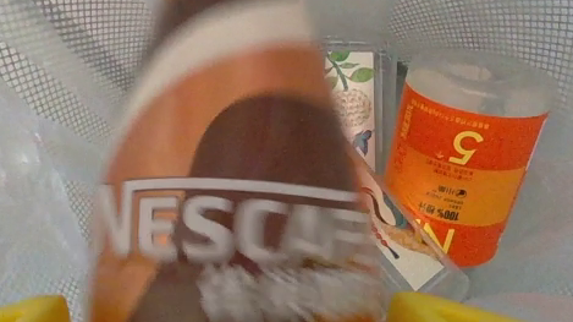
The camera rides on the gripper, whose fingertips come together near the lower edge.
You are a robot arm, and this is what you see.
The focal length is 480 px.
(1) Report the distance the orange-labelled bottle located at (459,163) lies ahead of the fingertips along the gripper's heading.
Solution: Around 10.1 centimetres
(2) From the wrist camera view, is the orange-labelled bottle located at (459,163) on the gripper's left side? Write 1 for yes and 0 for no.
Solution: 0
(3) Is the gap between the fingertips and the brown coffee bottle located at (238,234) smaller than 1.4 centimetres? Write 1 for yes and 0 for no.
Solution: 0
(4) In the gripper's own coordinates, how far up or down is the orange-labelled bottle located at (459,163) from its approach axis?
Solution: Down by 2.2 centimetres
